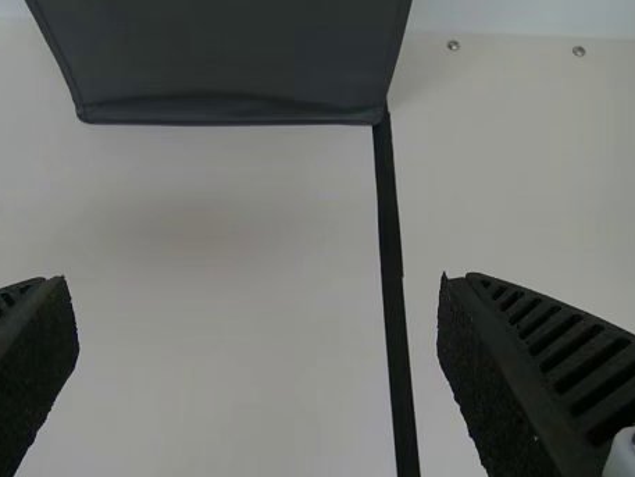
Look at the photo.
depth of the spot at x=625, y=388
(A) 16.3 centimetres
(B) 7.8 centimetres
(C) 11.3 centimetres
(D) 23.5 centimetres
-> B
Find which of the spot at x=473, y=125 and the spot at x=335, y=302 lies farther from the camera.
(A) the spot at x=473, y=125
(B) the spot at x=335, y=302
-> A
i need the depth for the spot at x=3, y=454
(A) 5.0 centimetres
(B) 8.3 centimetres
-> B
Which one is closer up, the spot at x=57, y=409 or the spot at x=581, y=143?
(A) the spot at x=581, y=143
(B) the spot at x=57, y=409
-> B
